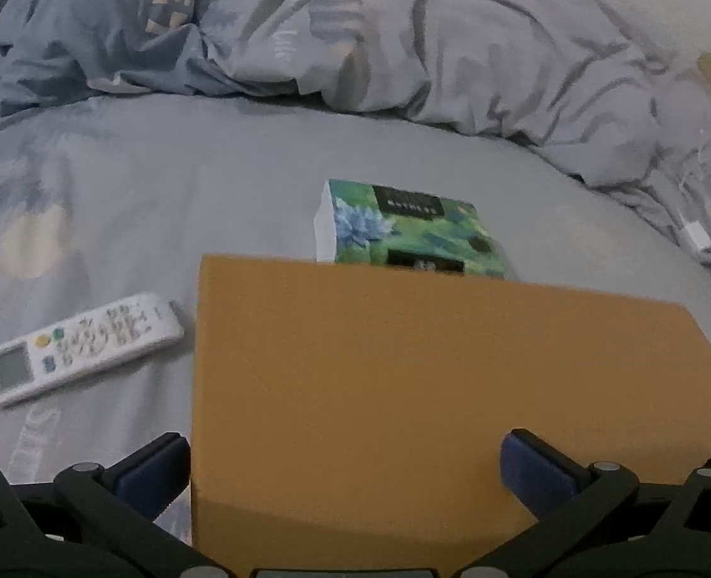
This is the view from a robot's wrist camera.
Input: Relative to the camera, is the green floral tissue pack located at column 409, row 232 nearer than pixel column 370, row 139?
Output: Yes.
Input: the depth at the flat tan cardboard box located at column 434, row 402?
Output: About 6.0 inches.
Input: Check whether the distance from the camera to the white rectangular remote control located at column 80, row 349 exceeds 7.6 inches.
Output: Yes.
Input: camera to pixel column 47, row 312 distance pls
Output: About 10.5 inches.
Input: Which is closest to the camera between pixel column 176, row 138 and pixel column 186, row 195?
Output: Pixel column 186, row 195.
